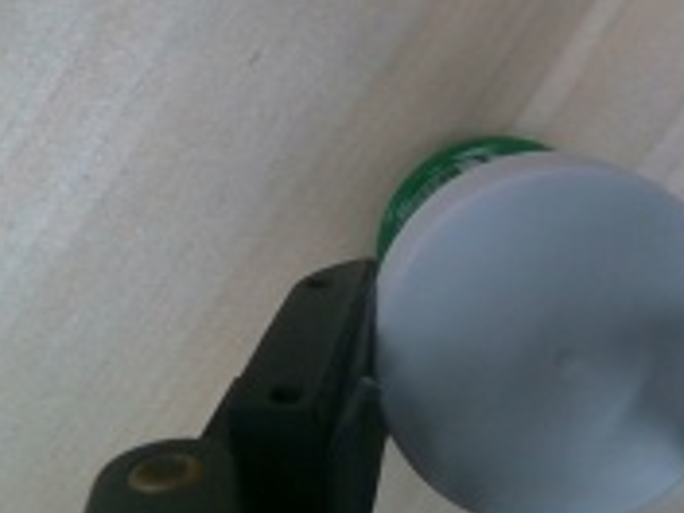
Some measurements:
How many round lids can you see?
Just one
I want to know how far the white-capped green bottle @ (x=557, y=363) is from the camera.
Approximately 0.086 meters.
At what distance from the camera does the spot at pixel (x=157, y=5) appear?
Approximately 0.134 meters.
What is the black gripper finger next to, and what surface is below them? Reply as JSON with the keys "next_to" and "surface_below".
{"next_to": "green container with a round whitish lid", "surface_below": "pale wood-grain surface"}
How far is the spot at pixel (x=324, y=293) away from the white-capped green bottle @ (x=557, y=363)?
Approximately 0.027 meters.
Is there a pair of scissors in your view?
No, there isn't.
